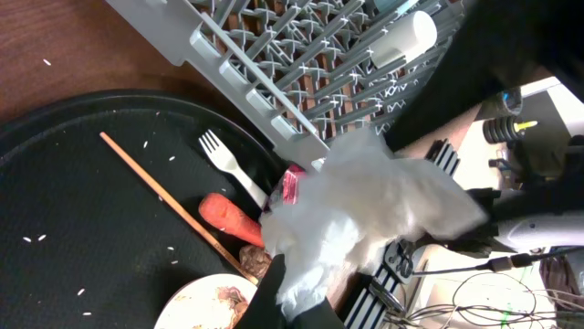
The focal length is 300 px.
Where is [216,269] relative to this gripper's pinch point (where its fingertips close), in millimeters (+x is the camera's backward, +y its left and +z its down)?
(-247, 87, 86)

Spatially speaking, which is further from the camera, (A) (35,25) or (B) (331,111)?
(B) (331,111)

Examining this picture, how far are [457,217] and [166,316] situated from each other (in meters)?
0.279

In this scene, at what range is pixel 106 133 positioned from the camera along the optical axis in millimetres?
304

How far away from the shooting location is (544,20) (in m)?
0.075

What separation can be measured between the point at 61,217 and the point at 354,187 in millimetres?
301

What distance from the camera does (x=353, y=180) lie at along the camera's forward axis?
0.327 ft

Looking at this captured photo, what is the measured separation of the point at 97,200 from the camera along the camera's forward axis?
0.293 m

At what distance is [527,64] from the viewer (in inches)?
3.49

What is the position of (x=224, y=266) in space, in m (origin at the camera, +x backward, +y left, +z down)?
(-0.347, 0.080, 0.119)

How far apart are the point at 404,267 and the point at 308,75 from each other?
331 millimetres

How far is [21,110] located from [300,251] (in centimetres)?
33.1

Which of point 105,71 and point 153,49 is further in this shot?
point 153,49

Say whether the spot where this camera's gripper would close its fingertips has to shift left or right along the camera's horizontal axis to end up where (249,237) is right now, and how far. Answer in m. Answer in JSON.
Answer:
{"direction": "left", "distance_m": 0.049}

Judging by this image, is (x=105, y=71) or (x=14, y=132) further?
(x=105, y=71)

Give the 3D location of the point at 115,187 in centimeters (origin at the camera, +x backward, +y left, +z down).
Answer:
(-30.2, 18.2, 2.3)

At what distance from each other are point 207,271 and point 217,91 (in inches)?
8.58

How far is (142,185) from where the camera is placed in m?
0.315

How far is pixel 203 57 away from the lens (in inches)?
12.42

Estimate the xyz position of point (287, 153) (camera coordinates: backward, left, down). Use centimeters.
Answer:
(-37.2, 0.6, -1.4)

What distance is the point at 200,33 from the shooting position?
12.12 inches

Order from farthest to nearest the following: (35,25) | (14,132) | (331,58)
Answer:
(331,58) > (35,25) > (14,132)

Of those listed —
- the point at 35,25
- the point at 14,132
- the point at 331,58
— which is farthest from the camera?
the point at 331,58

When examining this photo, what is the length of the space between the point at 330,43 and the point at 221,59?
22.1cm

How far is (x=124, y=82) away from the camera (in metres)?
0.324

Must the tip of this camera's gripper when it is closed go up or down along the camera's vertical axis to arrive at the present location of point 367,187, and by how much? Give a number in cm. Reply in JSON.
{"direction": "up", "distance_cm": 2.6}

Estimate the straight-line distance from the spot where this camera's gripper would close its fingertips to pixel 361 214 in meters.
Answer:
0.029
